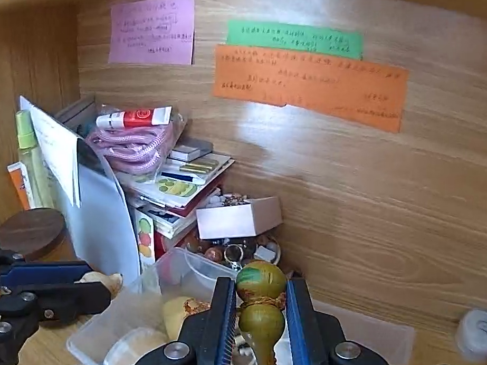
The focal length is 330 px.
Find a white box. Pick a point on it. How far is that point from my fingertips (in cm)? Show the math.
Where the fingertips would meet: at (259, 298), depth ≈ 12.9 cm
White box: at (251, 218), depth ≈ 32.8 cm
Forward = object depth - fingertip depth = 32.8 - 12.9 = 19.9 cm
Right of the fingertips ≈ -0.6 cm
Down from the fingertips ≈ -2.7 cm
Straight-line distance = √(forward² + right² + down²) = √(19.9² + (-0.6)² + (-2.7)²) = 20.1 cm
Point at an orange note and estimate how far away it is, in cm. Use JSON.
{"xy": [363, 92], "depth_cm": 29.1}
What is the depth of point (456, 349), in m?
0.311
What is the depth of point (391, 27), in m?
0.248
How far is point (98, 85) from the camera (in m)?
0.430
